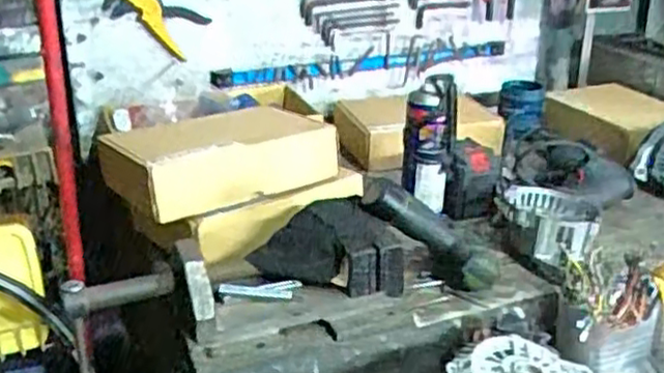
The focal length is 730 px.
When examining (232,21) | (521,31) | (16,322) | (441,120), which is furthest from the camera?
(521,31)

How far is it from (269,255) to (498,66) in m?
0.95

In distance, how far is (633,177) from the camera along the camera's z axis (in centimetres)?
119.2

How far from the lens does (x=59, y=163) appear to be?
42.88 inches

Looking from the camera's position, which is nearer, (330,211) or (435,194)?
(330,211)

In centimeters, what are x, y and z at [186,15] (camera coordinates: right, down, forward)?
(-25.3, -30.1, 129.9)

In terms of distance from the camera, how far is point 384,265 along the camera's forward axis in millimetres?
883

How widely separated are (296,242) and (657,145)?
2.254 ft

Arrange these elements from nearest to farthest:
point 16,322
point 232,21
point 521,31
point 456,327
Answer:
point 456,327 → point 16,322 → point 232,21 → point 521,31

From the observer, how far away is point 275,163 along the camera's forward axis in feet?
3.27

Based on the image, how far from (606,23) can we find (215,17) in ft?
3.02

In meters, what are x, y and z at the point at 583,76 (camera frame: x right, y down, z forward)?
(0.683, -0.299, 1.943)

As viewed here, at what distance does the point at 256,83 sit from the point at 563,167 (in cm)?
58.1

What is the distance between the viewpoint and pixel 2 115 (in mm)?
1072

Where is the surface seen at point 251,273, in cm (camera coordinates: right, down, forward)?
(-9.5, 10.2, 87.8)

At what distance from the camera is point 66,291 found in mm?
807

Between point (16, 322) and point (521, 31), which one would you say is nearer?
point (16, 322)

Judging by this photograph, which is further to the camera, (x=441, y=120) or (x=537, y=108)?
(x=537, y=108)

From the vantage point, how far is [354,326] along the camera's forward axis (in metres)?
0.84

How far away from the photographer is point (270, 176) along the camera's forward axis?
3.283ft

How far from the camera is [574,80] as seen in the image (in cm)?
194.8

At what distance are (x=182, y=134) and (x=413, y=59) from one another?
633 mm

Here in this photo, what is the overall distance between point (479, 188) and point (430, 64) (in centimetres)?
49.1
